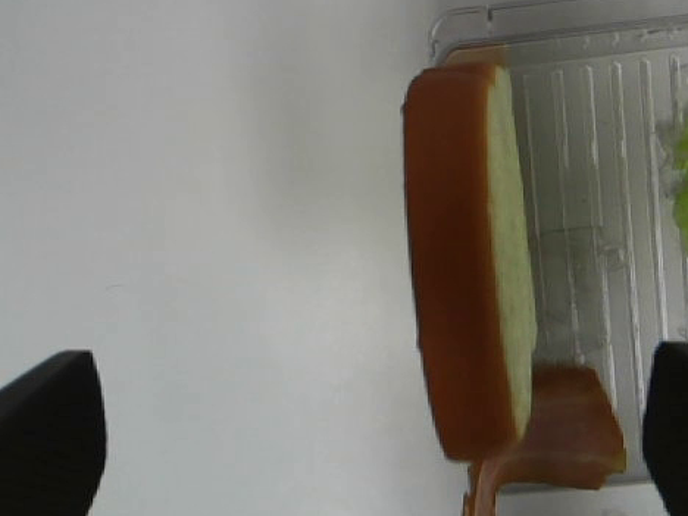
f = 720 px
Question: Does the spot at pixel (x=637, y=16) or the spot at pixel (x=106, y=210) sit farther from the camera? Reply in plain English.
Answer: I think the spot at pixel (x=106, y=210).

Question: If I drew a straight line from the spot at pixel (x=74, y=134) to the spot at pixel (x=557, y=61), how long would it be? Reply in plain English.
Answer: I'd say 7.7 inches.

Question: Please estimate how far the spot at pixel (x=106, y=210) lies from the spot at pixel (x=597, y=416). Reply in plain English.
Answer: They're about 8.5 inches apart.

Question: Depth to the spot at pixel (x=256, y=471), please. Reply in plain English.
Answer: That's 12.4 inches.

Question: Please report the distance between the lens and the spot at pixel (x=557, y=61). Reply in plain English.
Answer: Maybe 10.9 inches.

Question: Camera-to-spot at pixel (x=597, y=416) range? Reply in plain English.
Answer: About 11.5 inches.

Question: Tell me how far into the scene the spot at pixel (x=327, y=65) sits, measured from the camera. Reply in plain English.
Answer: That's 11.2 inches.

